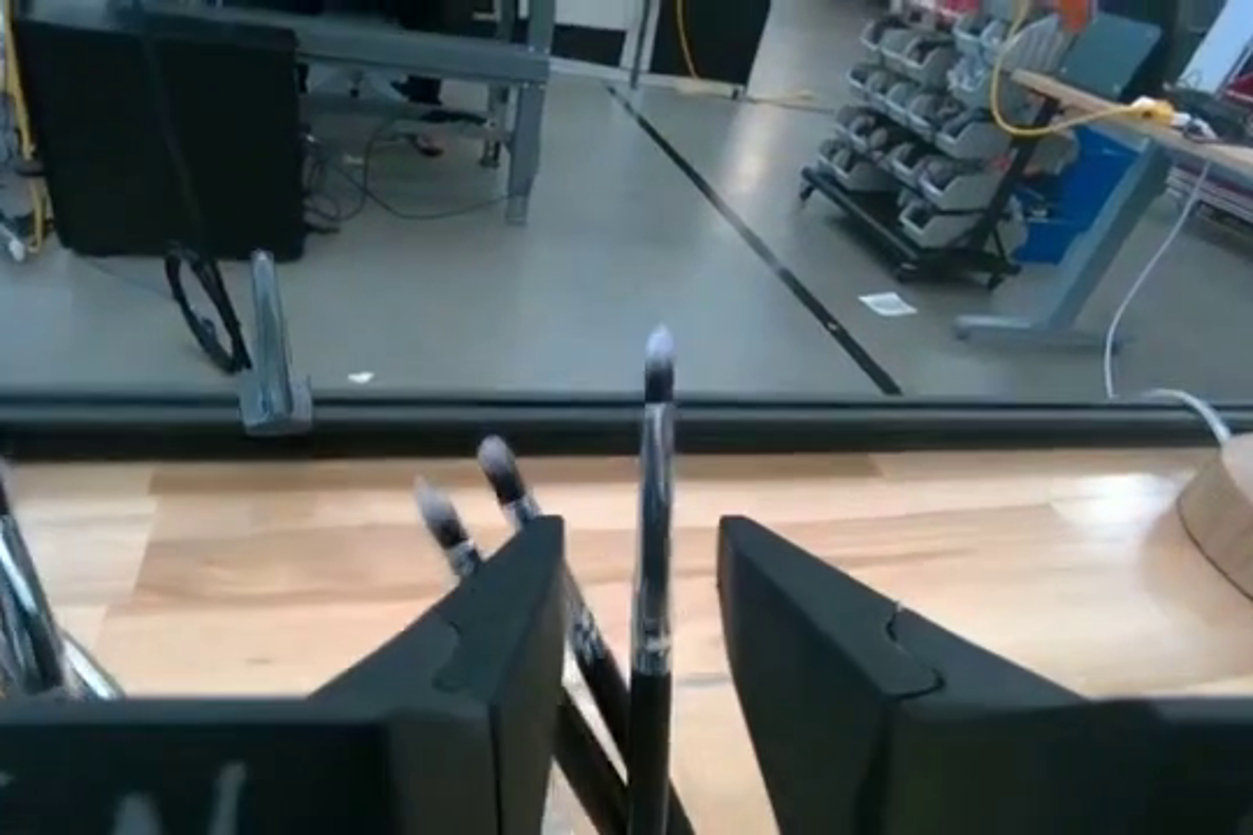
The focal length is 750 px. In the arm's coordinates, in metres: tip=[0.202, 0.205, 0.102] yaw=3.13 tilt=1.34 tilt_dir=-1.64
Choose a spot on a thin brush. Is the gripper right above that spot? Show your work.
Thin brush: at (595, 778)
Going straight down, the gripper lands at: (642, 568)
Offset right in the picture ≈ 0.001 m
Offset up in the picture ≈ -0.011 m
Picture right, in the arm's axes = (cos(yaw), sin(yaw)) = (cos(3.13), sin(3.13)) = (-1.000, 0.012)
Picture up, in the arm's axes = (-sin(yaw), cos(yaw)) = (-0.012, -1.000)
Move = offset right * picture right + offset up * picture up = 0.001 * (-1.000, 0.012) + (-0.011) * (-0.012, -1.000) = (-0.001, 0.011) m
Goal = tip + move = (0.202, 0.205) + (-0.001, 0.011) = (0.201, 0.216) m
Distance to move = sqrt((-0.001)^2 + 0.011^2) = 0.011 m
Lined up (within 0.02 m)? 0.011 < 0.02, so yes
